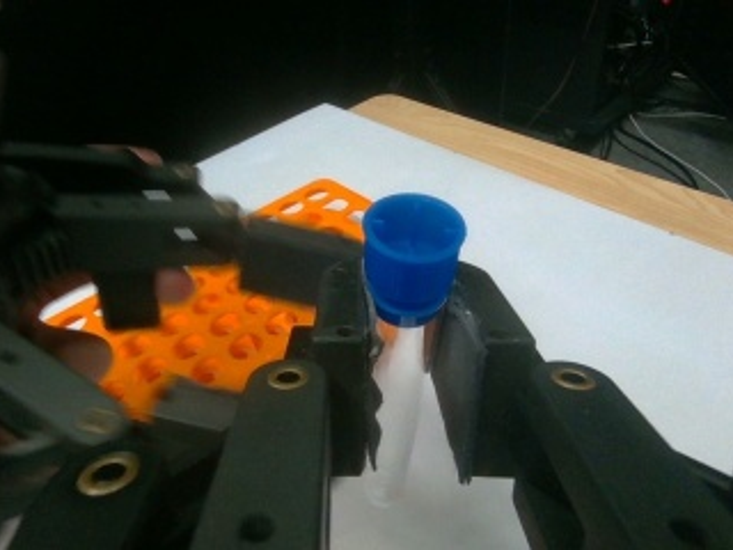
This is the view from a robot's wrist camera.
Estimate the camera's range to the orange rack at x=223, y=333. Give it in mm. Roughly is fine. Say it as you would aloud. two hundred seventy-one millimetres
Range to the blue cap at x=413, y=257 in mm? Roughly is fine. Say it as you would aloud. sixty-seven millimetres
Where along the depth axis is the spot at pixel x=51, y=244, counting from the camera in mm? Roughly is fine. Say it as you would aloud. one hundred twenty-nine millimetres
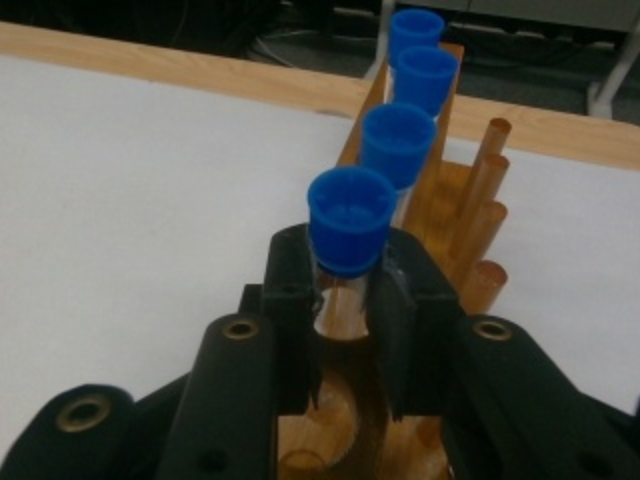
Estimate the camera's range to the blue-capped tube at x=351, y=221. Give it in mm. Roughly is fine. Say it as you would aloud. seventy-one millimetres
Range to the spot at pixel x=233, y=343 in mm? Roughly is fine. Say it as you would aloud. sixty-six millimetres
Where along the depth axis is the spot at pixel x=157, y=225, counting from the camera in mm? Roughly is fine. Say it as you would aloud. two hundred forty-nine millimetres
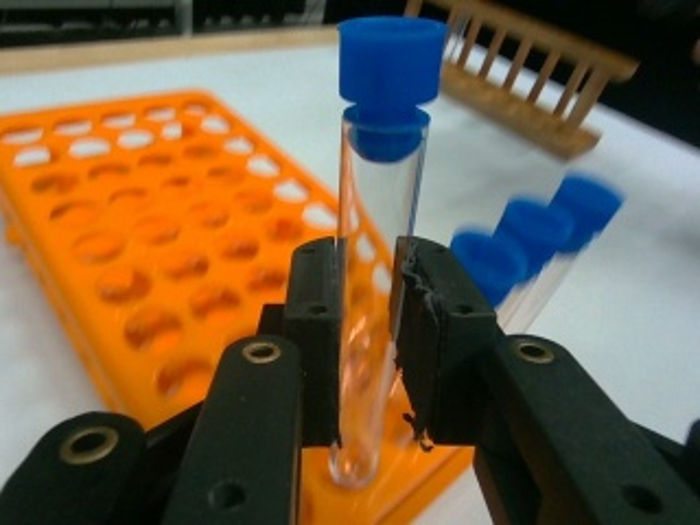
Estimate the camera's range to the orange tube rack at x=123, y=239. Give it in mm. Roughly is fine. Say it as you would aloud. one hundred seventy-four millimetres
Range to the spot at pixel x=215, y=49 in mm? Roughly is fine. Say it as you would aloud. five hundred fourteen millimetres
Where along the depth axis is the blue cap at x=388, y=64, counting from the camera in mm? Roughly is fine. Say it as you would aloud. sixty-four millimetres
